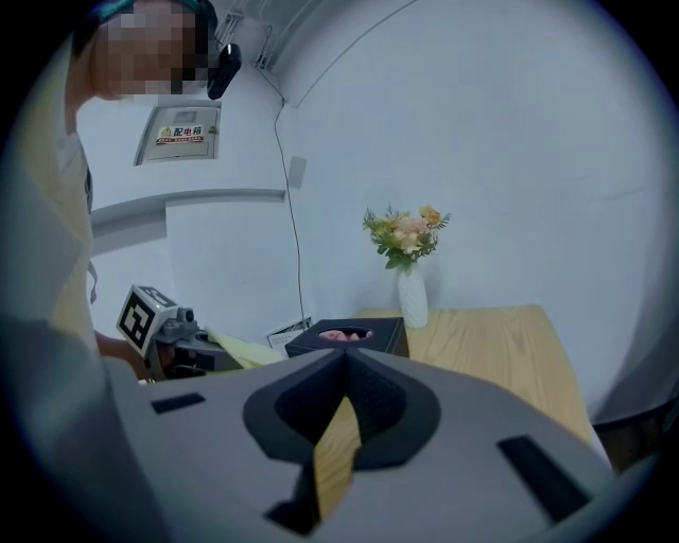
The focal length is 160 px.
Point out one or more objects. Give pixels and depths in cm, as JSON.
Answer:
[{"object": "box", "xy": [350, 335], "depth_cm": 29.0}]

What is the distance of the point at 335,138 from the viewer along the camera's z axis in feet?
2.260

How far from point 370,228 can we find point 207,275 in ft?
2.499

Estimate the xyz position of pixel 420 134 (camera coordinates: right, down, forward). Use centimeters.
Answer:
(27.0, -47.9, 42.9)

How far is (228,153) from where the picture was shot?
26.22 inches

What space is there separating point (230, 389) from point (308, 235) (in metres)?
0.976

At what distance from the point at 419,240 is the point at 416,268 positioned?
0.082m

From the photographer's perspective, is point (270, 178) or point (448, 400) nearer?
point (448, 400)

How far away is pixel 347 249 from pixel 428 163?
500mm

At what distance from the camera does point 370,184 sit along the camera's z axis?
0.622m

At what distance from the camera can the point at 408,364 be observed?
7.5cm

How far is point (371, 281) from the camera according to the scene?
28.37 inches

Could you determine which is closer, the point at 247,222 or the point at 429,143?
the point at 429,143

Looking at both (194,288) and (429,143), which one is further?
(194,288)

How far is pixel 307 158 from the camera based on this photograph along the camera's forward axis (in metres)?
0.862

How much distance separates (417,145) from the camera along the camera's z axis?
451mm

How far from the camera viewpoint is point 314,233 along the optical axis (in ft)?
3.022

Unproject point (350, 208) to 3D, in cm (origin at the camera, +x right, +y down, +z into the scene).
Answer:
(3.2, -29.0, 71.9)
